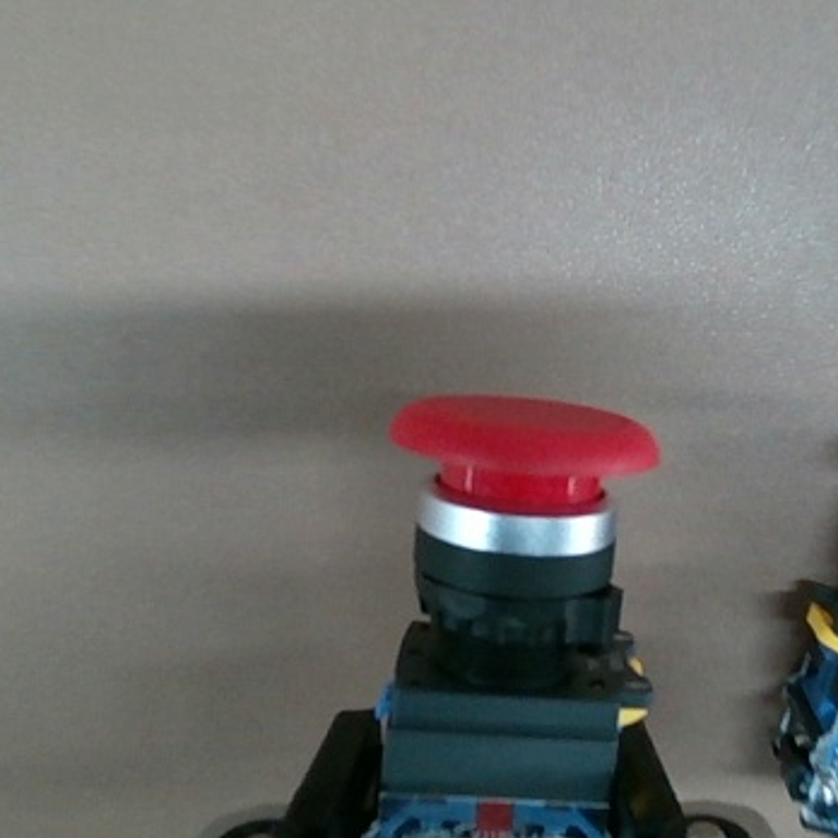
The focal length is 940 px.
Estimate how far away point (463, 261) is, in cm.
18.7
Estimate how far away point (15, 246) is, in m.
0.187
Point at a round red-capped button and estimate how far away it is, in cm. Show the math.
Position in the image: (516, 453)
Edges: (392, 440), (651, 468)
Size in pixels = √((651 - 392)² + (468 - 440)²) = 261 px
Physical size ≈ 3.7 cm
Depth = focal length × physical size / size in pixels = 940 × 3.7 / 261 = 13.3 cm
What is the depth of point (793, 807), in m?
0.203
